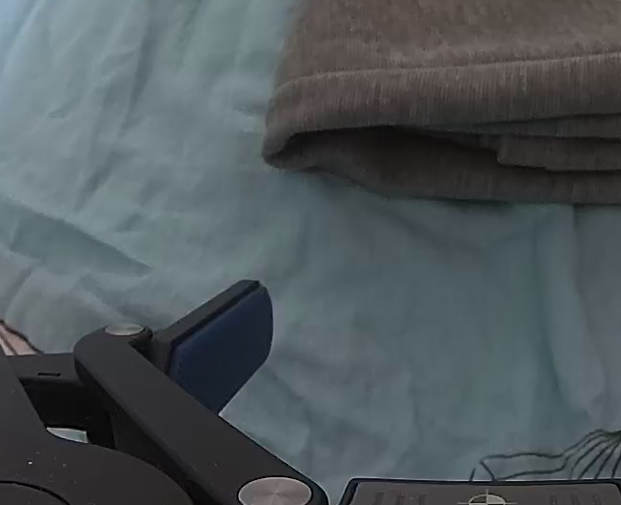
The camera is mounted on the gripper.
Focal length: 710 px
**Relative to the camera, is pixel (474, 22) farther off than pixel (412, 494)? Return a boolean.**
true

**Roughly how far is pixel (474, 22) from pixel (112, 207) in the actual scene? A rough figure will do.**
about 6 inches

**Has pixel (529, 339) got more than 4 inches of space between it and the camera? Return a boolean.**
true

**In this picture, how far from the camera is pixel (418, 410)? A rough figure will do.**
about 8 inches

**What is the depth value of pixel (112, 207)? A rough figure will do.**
about 9 inches

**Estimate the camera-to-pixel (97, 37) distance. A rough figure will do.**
about 11 inches

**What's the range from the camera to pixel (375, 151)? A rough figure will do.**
about 9 inches

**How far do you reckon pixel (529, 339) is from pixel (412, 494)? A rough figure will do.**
about 6 inches

